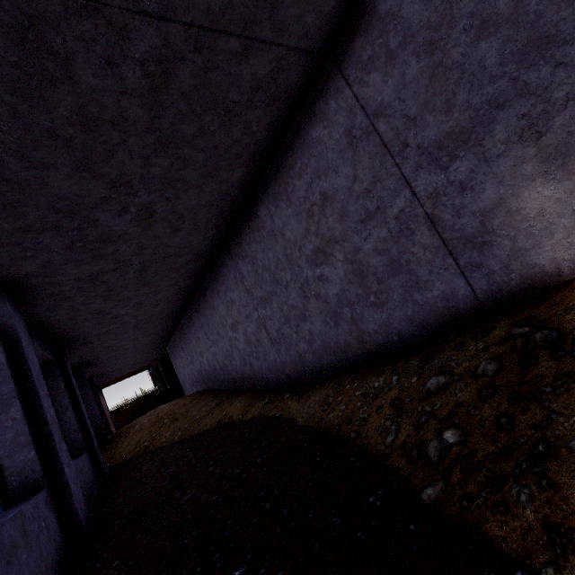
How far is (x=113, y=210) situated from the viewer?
363cm

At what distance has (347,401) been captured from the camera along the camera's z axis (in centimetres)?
338

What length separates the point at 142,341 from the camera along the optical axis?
11.6m

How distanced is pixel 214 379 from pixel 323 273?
766cm

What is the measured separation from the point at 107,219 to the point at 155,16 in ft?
8.07

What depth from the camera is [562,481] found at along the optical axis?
3.70 feet

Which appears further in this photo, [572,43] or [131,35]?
[131,35]

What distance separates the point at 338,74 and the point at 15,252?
4.29m

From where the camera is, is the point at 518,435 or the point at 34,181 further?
the point at 34,181

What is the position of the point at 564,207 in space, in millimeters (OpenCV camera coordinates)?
(1892, -543, 1963)

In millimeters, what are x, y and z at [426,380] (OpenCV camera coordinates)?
(1185, 794, 2455)

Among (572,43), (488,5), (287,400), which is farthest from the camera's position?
(287,400)

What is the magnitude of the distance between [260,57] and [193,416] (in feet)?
27.9

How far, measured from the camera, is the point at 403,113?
260 centimetres

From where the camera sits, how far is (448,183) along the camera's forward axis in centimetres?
248

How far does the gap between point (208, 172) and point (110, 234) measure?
1.67 m

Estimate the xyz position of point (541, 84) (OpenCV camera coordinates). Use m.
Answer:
(1.66, -1.33, 1.88)

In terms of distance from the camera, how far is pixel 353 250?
351cm

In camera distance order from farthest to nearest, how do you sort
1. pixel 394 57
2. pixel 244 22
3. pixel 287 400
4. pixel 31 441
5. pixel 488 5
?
1. pixel 287 400
2. pixel 31 441
3. pixel 394 57
4. pixel 244 22
5. pixel 488 5

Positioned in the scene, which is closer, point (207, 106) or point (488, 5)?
point (488, 5)

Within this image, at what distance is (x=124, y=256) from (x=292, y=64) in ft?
12.4

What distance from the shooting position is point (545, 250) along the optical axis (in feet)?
6.91

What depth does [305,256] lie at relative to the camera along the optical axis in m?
4.25
